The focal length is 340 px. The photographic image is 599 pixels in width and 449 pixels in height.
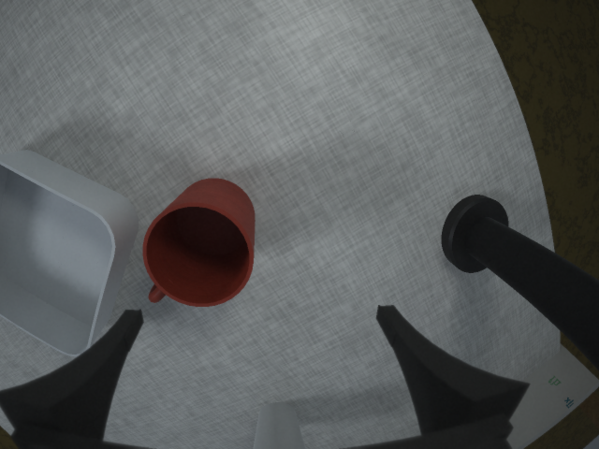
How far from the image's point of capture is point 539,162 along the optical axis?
1185mm

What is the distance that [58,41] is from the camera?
9.85 inches

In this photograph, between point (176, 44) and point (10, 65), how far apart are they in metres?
0.205

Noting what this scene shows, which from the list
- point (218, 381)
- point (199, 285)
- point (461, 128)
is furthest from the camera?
point (218, 381)

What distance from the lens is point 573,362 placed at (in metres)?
0.432

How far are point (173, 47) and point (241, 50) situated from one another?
2.60 inches

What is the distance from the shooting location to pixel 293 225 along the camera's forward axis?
34.0 centimetres

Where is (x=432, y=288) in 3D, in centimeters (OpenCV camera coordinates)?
(16.3, 7.7, 38.3)

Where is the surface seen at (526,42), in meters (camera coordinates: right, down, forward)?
(0.952, -0.729, 1.029)

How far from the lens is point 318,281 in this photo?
362 mm

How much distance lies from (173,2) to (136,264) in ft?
0.906

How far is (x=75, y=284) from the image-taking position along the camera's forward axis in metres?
0.328

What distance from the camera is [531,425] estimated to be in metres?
0.395

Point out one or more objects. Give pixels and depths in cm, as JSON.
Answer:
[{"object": "mug", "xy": [201, 245], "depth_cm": 33.1}]

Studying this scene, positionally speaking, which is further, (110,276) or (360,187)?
(360,187)

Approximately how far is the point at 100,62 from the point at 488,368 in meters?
0.655

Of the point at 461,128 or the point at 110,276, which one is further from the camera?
the point at 461,128

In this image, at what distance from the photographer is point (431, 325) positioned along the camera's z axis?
0.401m
